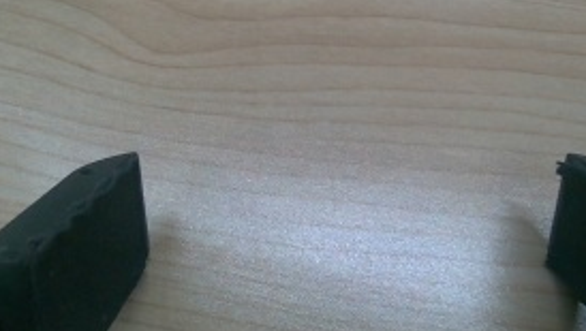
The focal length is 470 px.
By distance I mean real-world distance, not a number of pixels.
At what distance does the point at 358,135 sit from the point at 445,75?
30mm

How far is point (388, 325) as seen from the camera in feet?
0.313

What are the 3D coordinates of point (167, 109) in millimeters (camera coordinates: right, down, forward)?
(-32, -14, 119)

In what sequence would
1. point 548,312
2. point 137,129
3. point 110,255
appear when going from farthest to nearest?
point 137,129
point 548,312
point 110,255

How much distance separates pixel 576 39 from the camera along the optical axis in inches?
4.94

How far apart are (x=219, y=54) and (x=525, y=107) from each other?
0.268 ft

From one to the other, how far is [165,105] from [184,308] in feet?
0.167

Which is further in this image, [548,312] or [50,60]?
[50,60]

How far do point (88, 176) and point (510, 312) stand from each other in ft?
0.282

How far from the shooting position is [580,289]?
8.0 cm

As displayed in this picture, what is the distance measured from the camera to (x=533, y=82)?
0.120m

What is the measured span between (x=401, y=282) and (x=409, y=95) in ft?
0.159

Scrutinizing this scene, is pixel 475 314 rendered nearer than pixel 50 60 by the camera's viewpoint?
Yes

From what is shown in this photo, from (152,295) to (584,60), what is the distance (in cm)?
12.5

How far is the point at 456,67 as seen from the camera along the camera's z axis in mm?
123

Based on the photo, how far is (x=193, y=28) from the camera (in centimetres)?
13.0

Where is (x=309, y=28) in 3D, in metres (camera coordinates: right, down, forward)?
(0.005, -0.038, 0.129)

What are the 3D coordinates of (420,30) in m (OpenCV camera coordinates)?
(0.036, -0.038, 0.128)

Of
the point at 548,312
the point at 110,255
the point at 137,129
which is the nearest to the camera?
the point at 110,255

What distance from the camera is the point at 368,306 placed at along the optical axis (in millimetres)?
97

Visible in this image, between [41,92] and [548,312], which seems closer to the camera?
[548,312]

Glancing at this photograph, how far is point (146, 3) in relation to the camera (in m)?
0.135

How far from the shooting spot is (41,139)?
11.6 centimetres
